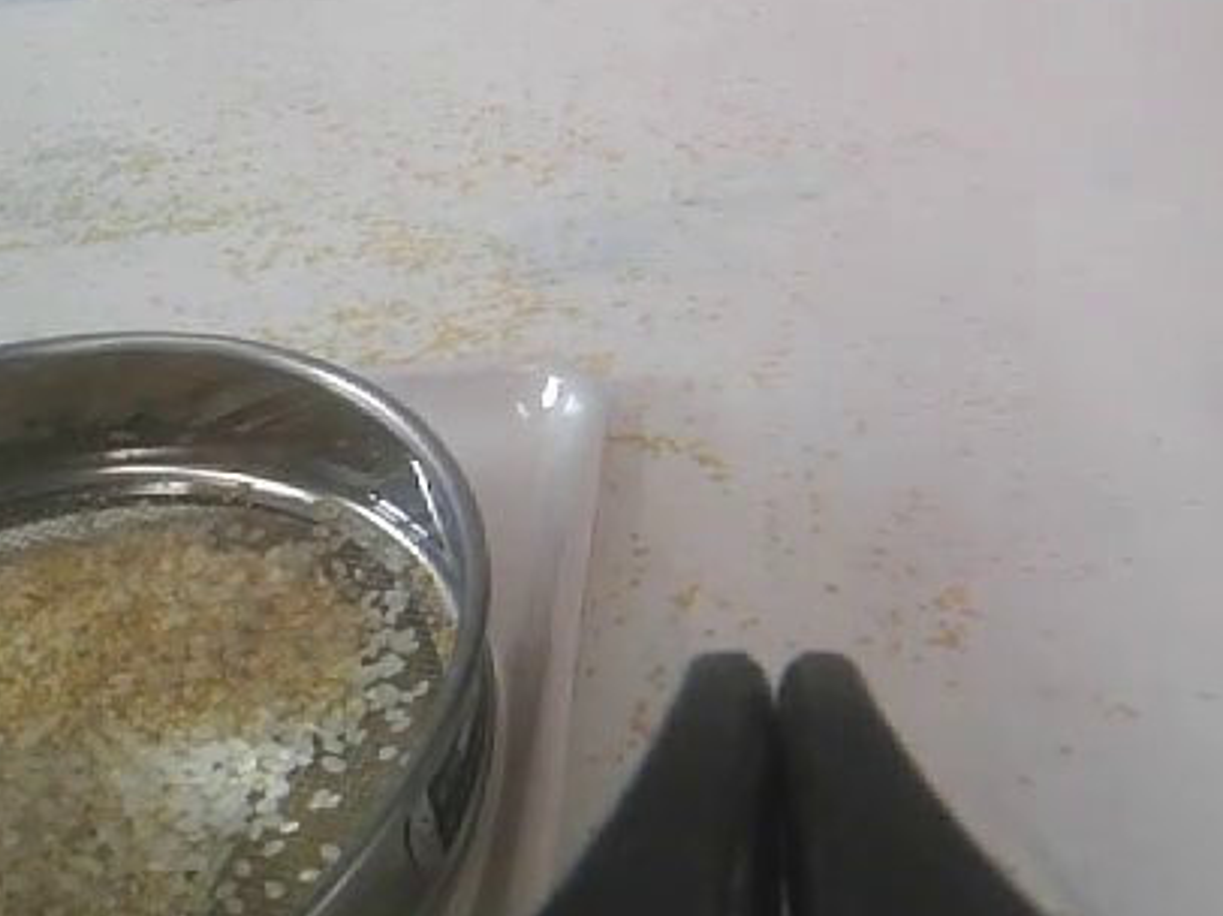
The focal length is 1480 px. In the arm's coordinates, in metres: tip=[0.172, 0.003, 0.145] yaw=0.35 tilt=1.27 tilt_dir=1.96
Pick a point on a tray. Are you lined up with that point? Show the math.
Tray: at (552, 531)
Spot straight below the gripper: below the picture
Gap right in the picture ≈ -0.061 m
Gap up in the picture ≈ 0.192 m
Picture right, in the arm's axes = (cos(yaw), sin(yaw)) = (cos(0.35), sin(0.35)) = (0.939, 0.343)
Picture up, in the arm's axes = (-sin(yaw), cos(yaw)) = (-0.343, 0.939)
Move = gap right × picture right + gap up × picture up = -0.061 × (0.939, 0.343) + 0.192 × (-0.343, 0.939) = (-0.123, 0.159) m
Goal = tip + move = (0.172, 0.003) + (-0.123, 0.159) = (0.049, 0.162) m
Distance to move = √((-0.123)² + 0.159²) = 0.201 m
Lined up (within 0.02 m)? 0.201 ≥ 0.02, so no
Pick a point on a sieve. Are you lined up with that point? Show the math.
Sieve: at (432, 531)
Spot straight below the gripper: below the picture
Gap right in the picture ≈ -0.082 m
Gap up in the picture ≈ 0.167 m
Picture right, in the arm's axes = (cos(yaw), sin(yaw)) = (cos(0.35), sin(0.35)) = (0.939, 0.343)
Picture up, in the arm's axes = (-sin(yaw), cos(yaw)) = (-0.343, 0.939)
Move = gap right × picture right + gap up × picture up = -0.082 × (0.939, 0.343) + 0.167 × (-0.343, 0.939) = (-0.134, 0.129) m
Goal = tip + move = (0.172, 0.003) + (-0.134, 0.129) = (0.038, 0.132) m
Distance to move = √((-0.134)² + 0.129²) = 0.186 m
Lined up (within 0.02 m)? 0.186 ≥ 0.02, so no
